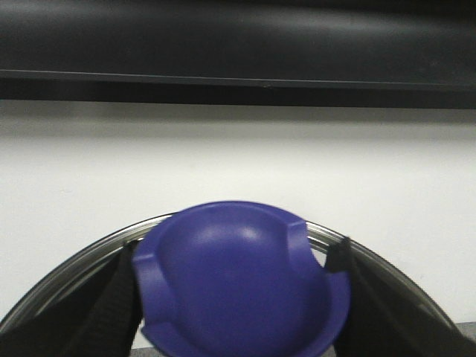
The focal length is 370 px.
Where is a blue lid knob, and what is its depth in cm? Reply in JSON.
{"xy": [238, 268], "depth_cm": 11.5}
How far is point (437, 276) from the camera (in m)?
0.475
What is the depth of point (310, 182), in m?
0.413
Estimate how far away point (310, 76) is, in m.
0.322
